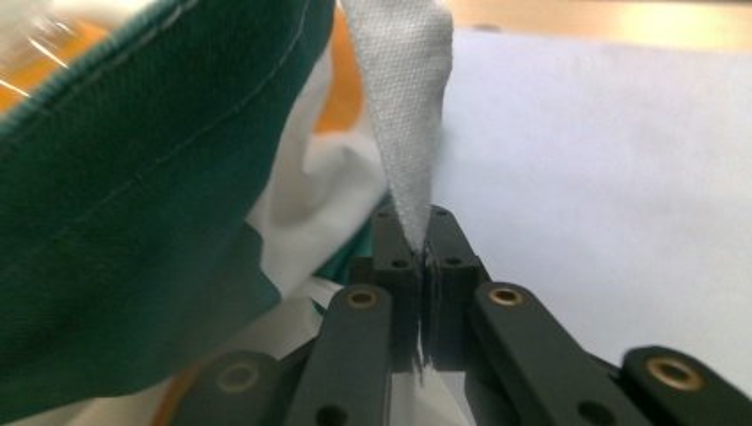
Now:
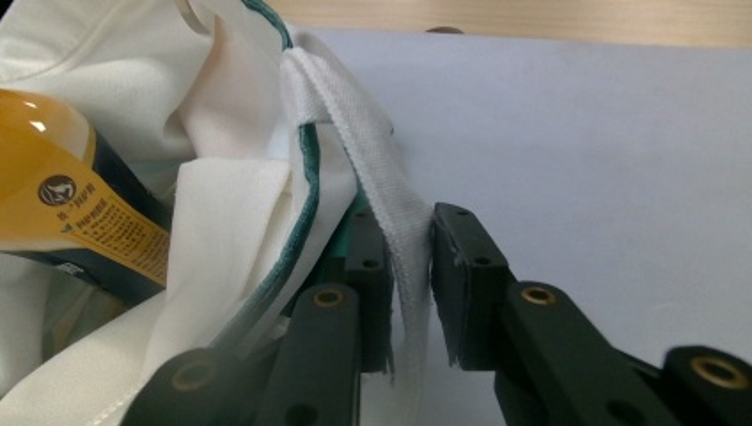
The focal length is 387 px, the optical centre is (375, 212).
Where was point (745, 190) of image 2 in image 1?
out of view
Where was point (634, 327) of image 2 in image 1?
[688, 331]
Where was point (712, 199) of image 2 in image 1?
out of view
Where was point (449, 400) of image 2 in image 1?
hidden
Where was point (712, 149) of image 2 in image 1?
out of view
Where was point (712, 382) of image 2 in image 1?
on the gripper
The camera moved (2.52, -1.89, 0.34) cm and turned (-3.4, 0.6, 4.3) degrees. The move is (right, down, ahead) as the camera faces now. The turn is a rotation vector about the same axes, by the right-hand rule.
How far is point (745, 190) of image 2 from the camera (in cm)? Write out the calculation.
Match in image 1: out of view, so can't triangulate
Depth ≈ 19.1 cm
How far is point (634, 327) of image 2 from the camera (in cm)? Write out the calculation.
Match in image 1: (688, 331)
Lens distortion: small
Corrected for the turn = (688, 331) rotated by (3.4, -0.6, -4.3) degrees = (684, 282)
Disparity in x = 684 − 634 = 50 px
Pixels from centre = 684 − 375 = 309 px
Depth = (focal length × move right − pixels from centre × move ahead) ÷ disparity = (387 × 2.52 − 309 × 0.34) ÷ 50 = (975.24 − 105.06) ÷ 50 = 870.18 ÷ 50 = 17.4 cm
